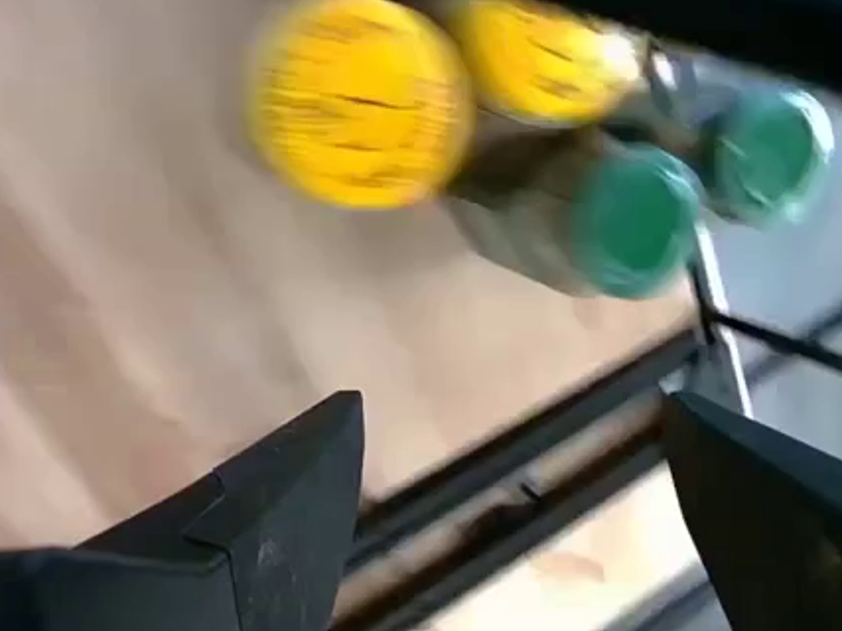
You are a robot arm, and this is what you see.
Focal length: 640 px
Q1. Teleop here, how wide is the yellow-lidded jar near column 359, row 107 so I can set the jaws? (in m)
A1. About 0.053 metres, judging by the image.

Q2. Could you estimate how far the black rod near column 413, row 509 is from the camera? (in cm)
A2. Roughly 33.3 centimetres.

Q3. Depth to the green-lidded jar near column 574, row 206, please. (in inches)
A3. 6.9 inches.

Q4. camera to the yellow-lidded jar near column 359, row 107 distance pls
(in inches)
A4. Roughly 5.8 inches.

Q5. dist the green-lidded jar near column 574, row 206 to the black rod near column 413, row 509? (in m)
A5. ~0.213 metres

